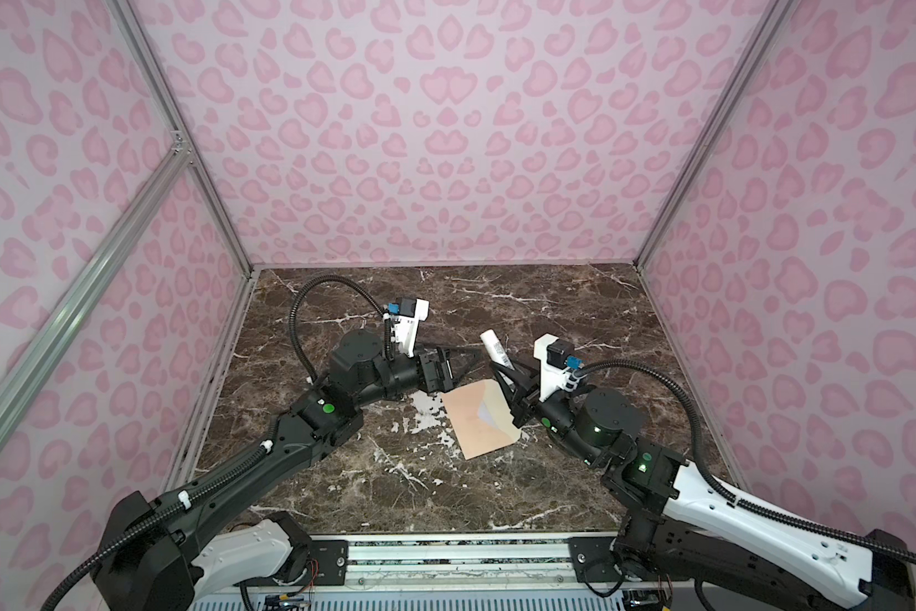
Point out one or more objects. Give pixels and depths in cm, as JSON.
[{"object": "aluminium frame diagonal bar", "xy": [163, 178], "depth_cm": 85.4}]
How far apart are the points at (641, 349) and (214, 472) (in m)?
0.974
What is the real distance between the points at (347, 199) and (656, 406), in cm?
90.5
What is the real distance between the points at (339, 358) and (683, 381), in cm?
86.2
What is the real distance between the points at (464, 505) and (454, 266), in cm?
65.2
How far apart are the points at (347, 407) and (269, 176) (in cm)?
70.8
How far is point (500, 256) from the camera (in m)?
1.257
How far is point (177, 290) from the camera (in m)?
0.954
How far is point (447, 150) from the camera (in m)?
0.997
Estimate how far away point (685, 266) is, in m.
1.089
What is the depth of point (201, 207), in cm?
105.1
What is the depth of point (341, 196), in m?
1.093
